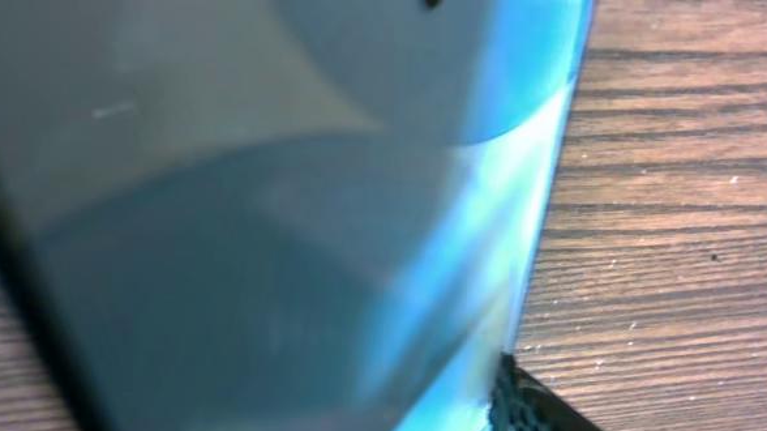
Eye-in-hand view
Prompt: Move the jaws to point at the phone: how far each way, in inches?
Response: left: 0.8; up: 2.0

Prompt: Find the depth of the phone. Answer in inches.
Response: 2.9

